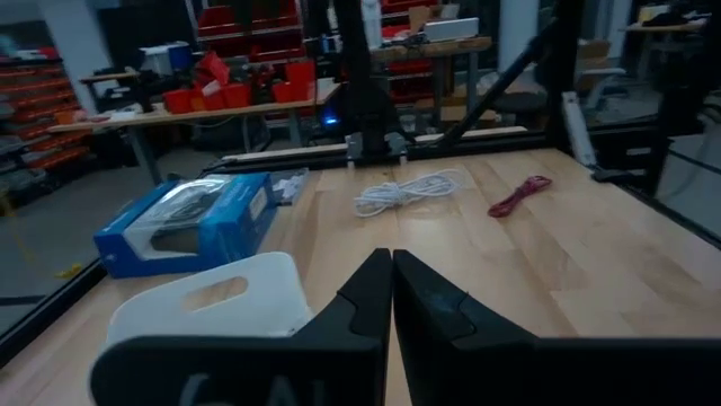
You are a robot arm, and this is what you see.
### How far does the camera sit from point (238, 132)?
116.1 in

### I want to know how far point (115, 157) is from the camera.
149.4 in

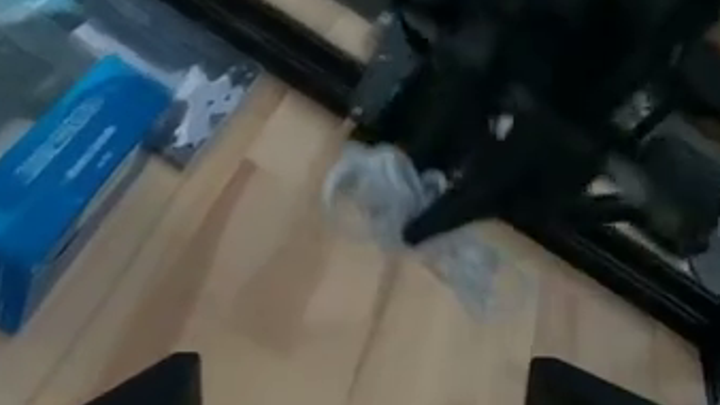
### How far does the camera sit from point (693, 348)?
27.2 in

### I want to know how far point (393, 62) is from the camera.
27.1 in

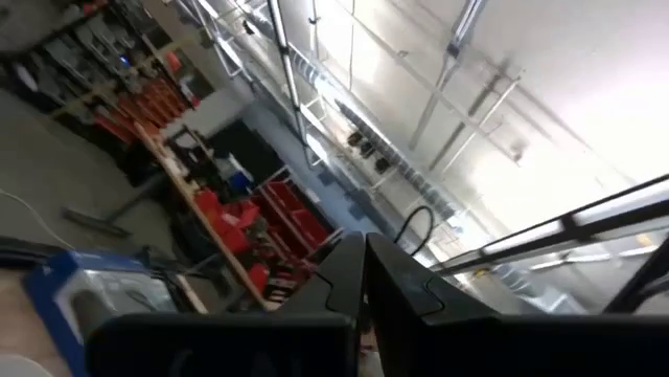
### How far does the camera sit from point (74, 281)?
17.0 in

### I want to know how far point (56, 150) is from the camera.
118.9 in

